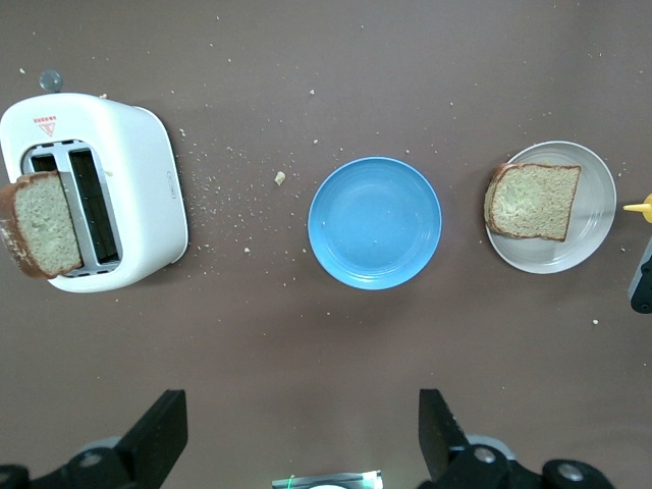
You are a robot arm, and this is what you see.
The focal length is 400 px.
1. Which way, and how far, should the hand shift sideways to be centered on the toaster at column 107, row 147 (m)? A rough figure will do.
left: 0.23 m
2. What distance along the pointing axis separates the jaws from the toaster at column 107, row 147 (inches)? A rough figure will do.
approx. 11 in
